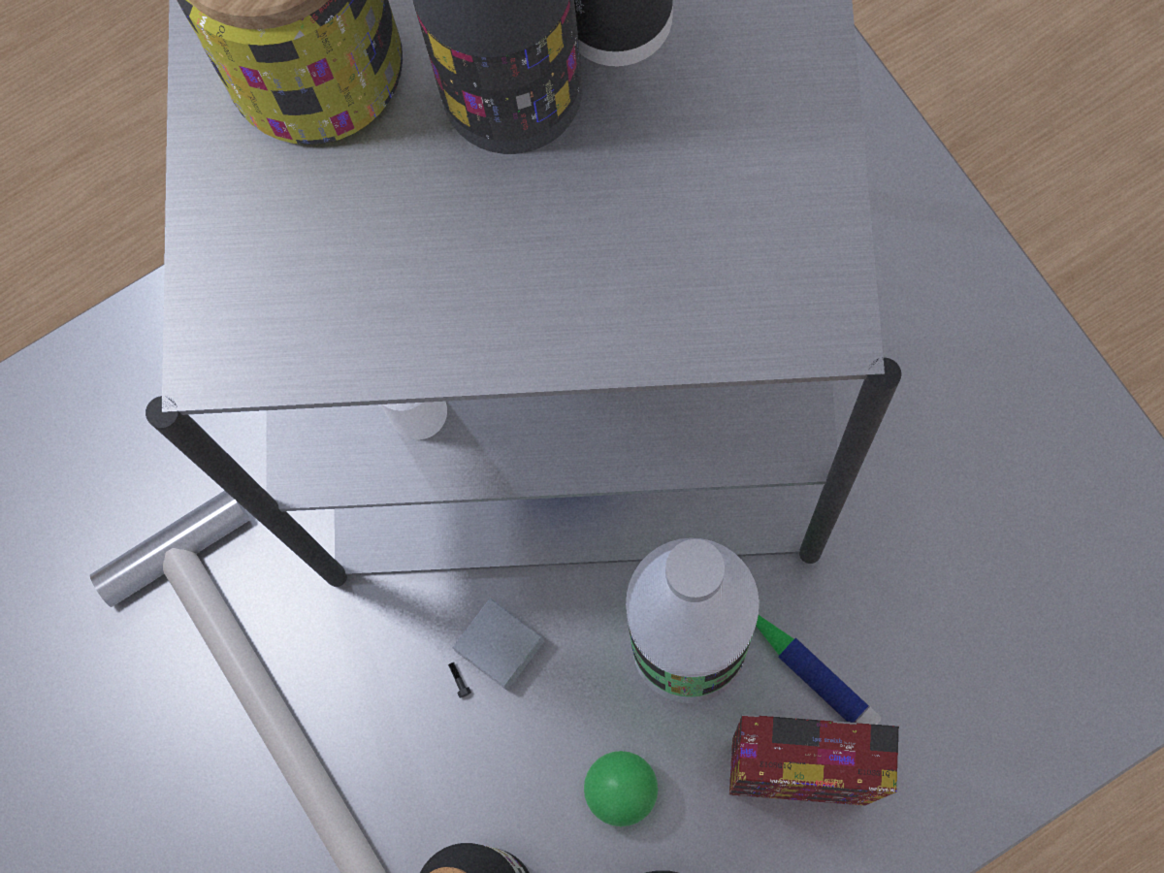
How far from the camera would you say the point at (x=189, y=530) is? A rough figure will do.
about 1.21 meters
What's farther from the viewpoint: the point at (x=253, y=389) or the bottle seen at (x=691, y=618)?
the bottle seen at (x=691, y=618)
What's the depth of the marker seen at (x=818, y=675) in this frame? A rough figure will do.
about 1.17 meters
How far into the scene is the box seen at (x=814, y=759), counting from the camera? A rough figure will do.
about 1.01 meters
Can you tell if the bolt seen at (x=459, y=681) is more than 2 meters away from the camera? Return a boolean.
false
At what distance from the camera does the point at (x=586, y=593) appear? A rough figure will do.
about 1.21 meters
Determine the additional camera distance of the point at (x=937, y=335) over the point at (x=416, y=407). A rough figure will do.
about 0.29 meters
Figure out whether the point at (x=307, y=785) or the point at (x=107, y=262) is nearer the camera.
the point at (x=307, y=785)
